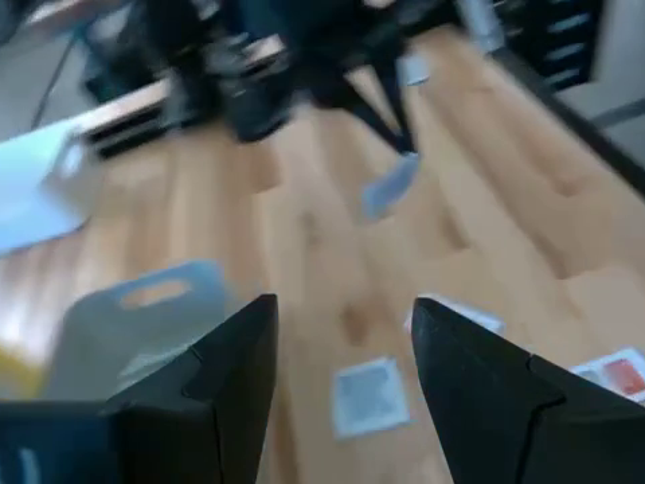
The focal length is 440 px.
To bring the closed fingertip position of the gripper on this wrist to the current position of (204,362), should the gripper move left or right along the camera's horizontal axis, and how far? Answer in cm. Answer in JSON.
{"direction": "left", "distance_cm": 2.7}

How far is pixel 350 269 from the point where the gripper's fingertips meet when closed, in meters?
0.282

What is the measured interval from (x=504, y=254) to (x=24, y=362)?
1.298 ft

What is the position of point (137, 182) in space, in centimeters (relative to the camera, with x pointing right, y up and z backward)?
(-25.3, 8.2, -59.0)

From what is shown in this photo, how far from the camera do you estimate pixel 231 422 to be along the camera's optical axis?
6.2 cm

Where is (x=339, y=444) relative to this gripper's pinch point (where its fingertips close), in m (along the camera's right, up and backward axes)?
(0.004, -0.120, -0.189)

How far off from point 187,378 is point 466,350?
0.159 feet

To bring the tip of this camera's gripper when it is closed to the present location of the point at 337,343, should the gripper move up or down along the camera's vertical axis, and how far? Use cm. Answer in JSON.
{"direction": "down", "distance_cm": 6.1}

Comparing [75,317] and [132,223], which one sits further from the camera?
[132,223]

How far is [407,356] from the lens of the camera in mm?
324

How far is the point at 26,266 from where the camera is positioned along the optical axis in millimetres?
540

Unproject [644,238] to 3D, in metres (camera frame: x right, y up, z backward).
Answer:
(0.243, 0.003, -0.330)

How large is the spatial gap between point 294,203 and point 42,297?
0.314 metres

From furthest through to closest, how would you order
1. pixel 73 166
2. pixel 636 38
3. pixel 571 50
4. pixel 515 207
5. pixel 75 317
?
pixel 636 38, pixel 571 50, pixel 73 166, pixel 515 207, pixel 75 317

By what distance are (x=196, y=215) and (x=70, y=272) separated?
0.166m

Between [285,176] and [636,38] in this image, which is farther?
[636,38]

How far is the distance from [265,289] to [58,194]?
310 millimetres

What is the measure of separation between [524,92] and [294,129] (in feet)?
0.885

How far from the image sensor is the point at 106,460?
0.113ft

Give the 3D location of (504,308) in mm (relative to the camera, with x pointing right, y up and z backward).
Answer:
(136, -50, -327)

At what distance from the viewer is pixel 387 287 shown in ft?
1.209

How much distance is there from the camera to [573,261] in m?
0.335

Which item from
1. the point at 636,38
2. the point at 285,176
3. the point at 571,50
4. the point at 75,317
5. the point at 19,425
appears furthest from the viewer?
the point at 636,38

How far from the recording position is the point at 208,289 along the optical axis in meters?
0.351

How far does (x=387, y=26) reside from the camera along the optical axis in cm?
27.1

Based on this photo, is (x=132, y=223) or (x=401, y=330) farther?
(x=132, y=223)

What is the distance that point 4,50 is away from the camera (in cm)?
381.0
